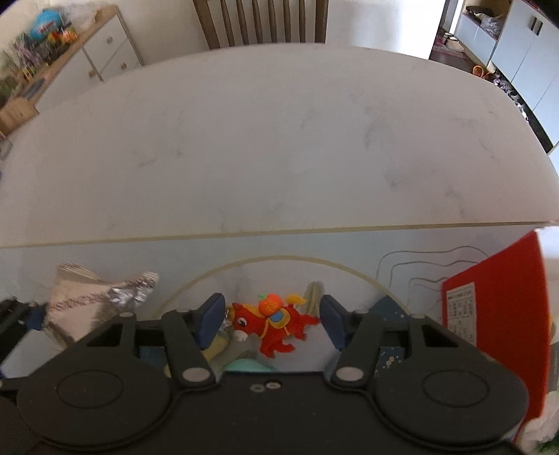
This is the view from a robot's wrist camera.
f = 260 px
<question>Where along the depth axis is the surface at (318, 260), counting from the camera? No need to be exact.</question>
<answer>8 inches, roughly.</answer>
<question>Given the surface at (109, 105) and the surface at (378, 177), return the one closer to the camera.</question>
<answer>The surface at (378, 177) is nearer the lens.</answer>
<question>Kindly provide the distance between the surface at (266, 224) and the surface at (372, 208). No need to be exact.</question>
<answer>Best guess: 3 inches.</answer>
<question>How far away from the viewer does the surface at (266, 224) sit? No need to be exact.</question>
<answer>Its depth is about 8 inches.</answer>
